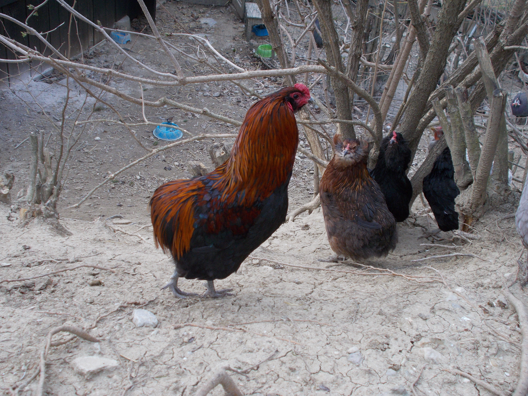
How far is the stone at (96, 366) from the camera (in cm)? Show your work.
Endpoints: (79, 373), (115, 360)
Physical size ≈ 6.8 cm
Size in the image = √((115 − 79)² + (373 − 360)²) = 38 px
Focal length ≈ 670 px
Distance = focal length × physical size / size in the image = 670 × 6.8 / 38 = 119.9 cm
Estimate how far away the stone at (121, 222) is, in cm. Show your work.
Endpoints: (112, 222), (132, 221)
Physical size ≈ 6.5 cm
Size in the image = √((132 − 112)² + (222 − 221)²) = 20 px
Distance = focal length × physical size / size in the image = 670 × 6.5 / 20 = 217.8 cm
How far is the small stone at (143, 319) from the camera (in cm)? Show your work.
Endpoints: (131, 319), (157, 319)
Physical size ≈ 5.2 cm
Size in the image = 157 − 131 = 26 px
Distance = focal length × physical size / size in the image = 670 × 5.2 / 26 = 134.0 cm
